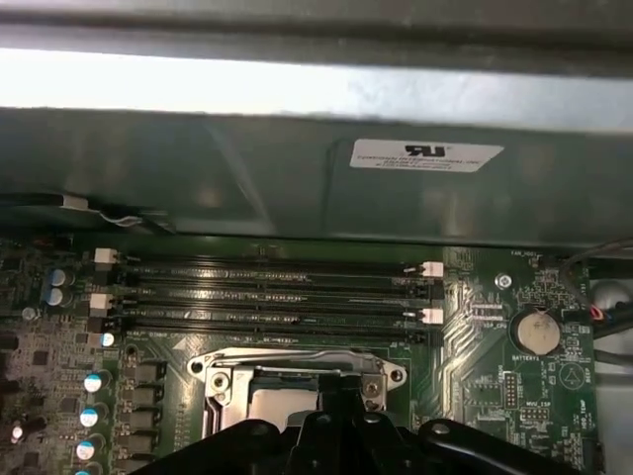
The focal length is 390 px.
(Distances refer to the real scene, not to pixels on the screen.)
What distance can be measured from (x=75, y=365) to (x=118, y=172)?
4.67 inches

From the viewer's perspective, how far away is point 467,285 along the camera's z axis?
0.628 feet

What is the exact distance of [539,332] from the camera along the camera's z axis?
0.183 meters

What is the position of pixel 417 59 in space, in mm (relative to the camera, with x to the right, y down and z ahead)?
(12, -21, 46)

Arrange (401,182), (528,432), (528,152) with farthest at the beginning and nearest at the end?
(528,432), (401,182), (528,152)

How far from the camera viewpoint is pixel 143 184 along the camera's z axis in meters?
0.123

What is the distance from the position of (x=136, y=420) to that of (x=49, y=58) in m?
0.171

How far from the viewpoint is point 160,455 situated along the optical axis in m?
0.177

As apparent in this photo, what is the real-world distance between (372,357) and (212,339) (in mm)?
76

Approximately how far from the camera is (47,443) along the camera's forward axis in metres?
0.178

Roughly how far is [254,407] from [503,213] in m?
0.131

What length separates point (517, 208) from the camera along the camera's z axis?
12.2cm

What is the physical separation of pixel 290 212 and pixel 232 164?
0.046m

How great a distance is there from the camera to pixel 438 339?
188 mm

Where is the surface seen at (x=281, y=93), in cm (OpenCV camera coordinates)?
(-0.4, -1.7, 4.5)

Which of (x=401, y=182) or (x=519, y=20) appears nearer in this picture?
(x=519, y=20)

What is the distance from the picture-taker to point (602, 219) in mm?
131

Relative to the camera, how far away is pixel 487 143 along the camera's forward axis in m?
0.078

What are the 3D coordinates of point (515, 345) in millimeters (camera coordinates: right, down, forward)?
(97, 50, 187)

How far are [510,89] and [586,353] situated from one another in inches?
7.58

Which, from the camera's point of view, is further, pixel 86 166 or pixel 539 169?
pixel 86 166

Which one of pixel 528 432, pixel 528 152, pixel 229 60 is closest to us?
pixel 229 60
